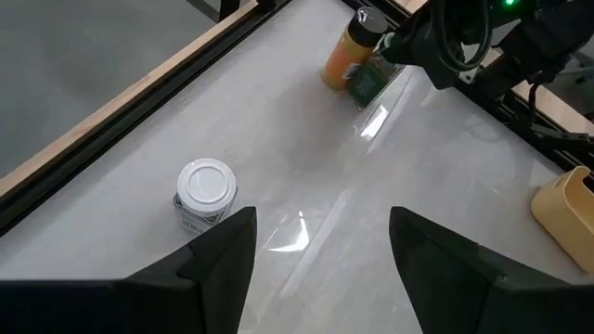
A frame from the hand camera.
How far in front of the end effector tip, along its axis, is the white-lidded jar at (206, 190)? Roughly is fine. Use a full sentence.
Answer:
Only counting the approach direction, the white-lidded jar at (206, 190) is forward of the fingertip plane by 116 mm.
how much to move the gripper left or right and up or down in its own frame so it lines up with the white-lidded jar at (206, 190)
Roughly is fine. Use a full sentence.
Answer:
To line the gripper up with the white-lidded jar at (206, 190) in its own frame, it should move 82 mm left and 39 mm down.
